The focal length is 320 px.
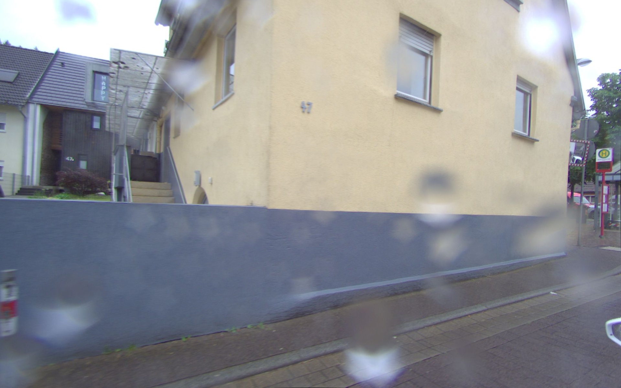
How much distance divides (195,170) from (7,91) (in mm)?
23474

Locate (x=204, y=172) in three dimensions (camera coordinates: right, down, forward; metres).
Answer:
(-2.01, -0.42, 5.91)

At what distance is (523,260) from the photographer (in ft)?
23.2

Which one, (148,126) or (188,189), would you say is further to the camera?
(148,126)

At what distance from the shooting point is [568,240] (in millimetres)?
10242

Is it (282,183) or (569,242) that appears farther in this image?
(569,242)

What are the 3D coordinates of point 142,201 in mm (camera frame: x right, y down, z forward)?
(-4328, 129, 8082)

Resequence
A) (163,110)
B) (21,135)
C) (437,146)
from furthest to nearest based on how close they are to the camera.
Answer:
(21,135) > (163,110) > (437,146)

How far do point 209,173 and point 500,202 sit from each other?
19.0 ft

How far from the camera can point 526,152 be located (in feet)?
23.4

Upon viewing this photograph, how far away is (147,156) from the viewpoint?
1027cm

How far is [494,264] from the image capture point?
6.34m

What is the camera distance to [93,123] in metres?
23.2

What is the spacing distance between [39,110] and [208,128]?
920 inches

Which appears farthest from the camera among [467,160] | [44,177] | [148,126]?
[44,177]

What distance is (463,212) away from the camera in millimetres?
5783

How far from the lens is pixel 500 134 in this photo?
6.44 m

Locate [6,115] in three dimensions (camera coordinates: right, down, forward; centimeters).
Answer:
(-1972, -503, 2054)

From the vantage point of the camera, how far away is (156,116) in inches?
414

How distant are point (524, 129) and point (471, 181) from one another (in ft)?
8.56

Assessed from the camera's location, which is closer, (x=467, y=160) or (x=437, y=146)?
(x=437, y=146)

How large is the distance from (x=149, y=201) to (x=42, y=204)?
36.6ft

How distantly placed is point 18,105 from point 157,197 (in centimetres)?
1947
